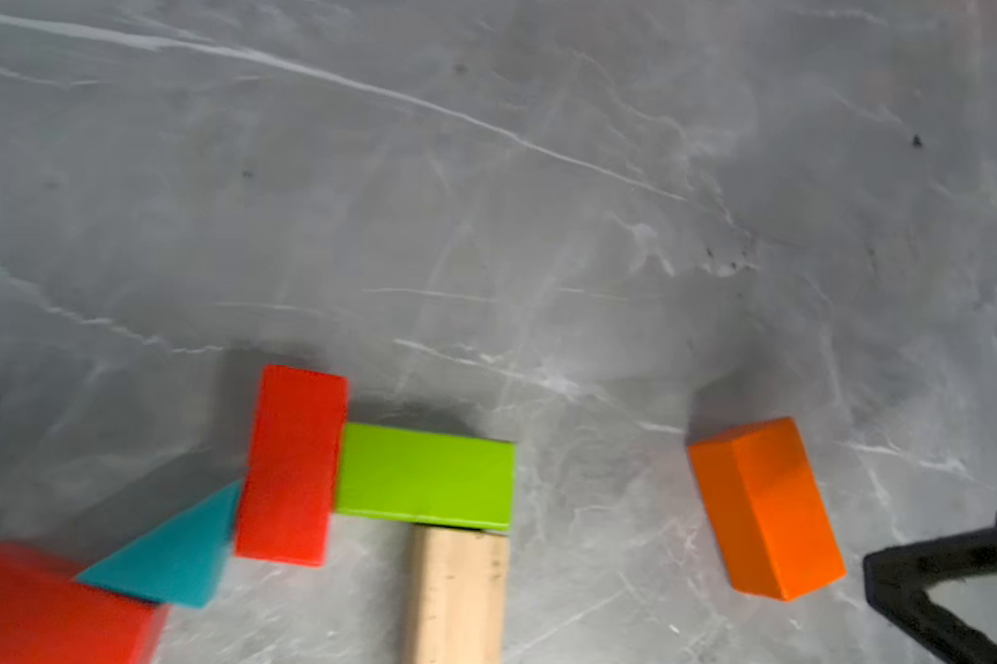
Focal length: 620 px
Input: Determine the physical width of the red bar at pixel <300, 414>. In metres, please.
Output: 0.028 m
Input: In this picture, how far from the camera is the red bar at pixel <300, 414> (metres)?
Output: 0.202 m
